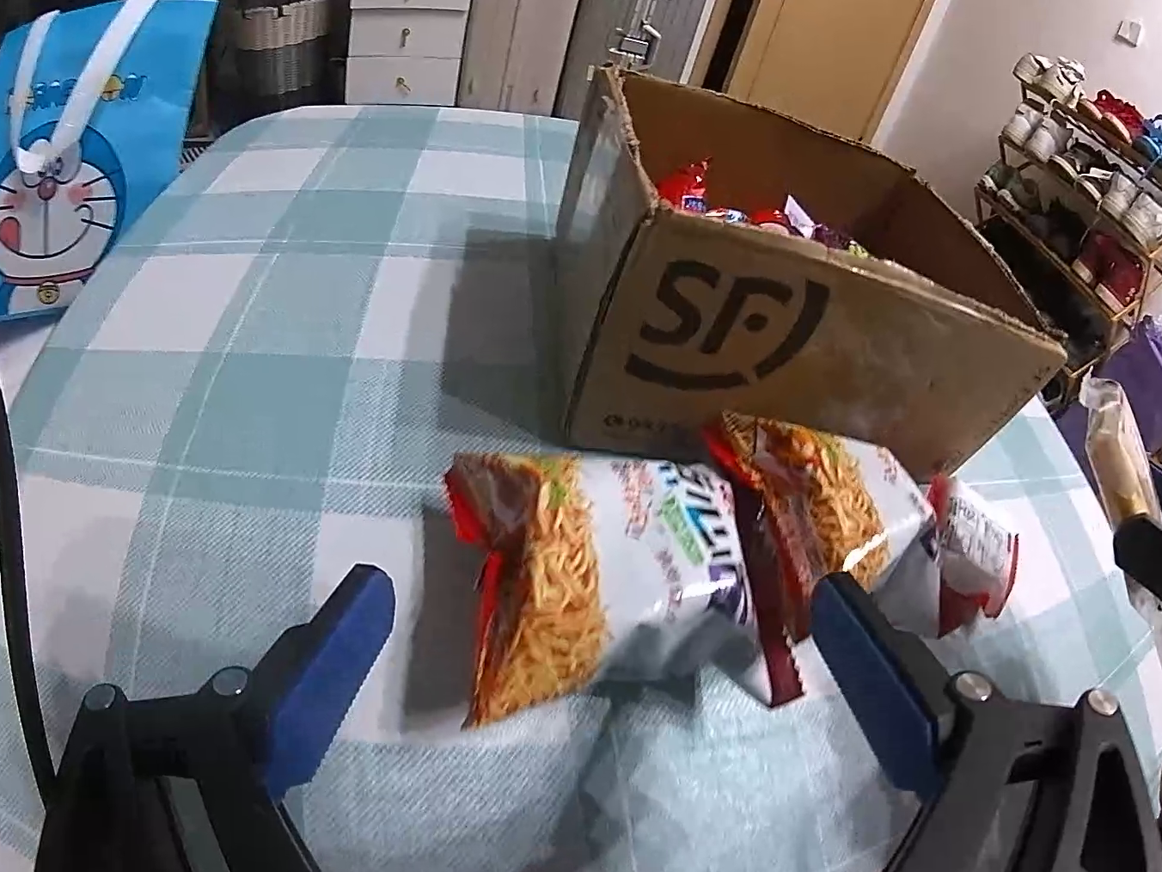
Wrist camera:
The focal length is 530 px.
distance the cardboard box at x=685, y=319 and the large noodle-snack bag at x=614, y=572
In centimeters, please. Tell me briefly.
Somewhere around 9.1cm.
how wide would u say the large noodle-snack bag at x=614, y=572 is
In centimeters, please. Tell me briefly.
Somewhere near 8.2cm.
Which of these is closer to the viewer: the large noodle-snack bag at x=614, y=572 or the cardboard box? Tell me briefly.
It looks like the large noodle-snack bag is nearer.
